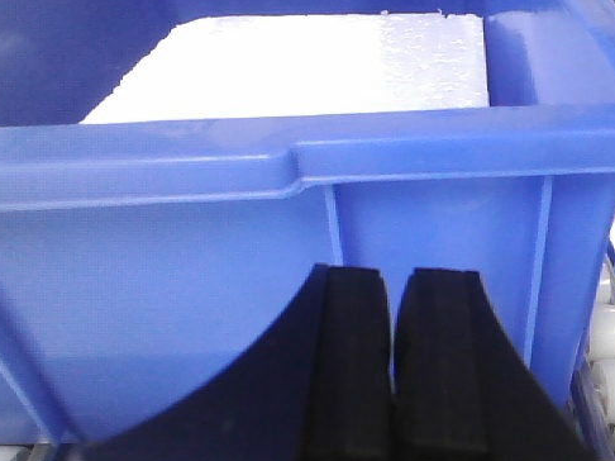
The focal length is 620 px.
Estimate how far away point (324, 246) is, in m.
0.21
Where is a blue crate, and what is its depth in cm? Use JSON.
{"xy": [367, 151], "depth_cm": 16.9}
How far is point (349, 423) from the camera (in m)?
0.08
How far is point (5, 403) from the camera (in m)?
0.27
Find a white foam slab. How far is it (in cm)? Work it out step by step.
Location: (304, 69)
Edges: (130, 71), (485, 57)
Apparent size = √((485 - 130)² + (71 - 57)²) = 355 px
Physical size ≈ 25.2 cm
Distance from the camera = focal length × physical size / apparent size = 620 × 25.2 / 355 = 44.0 cm
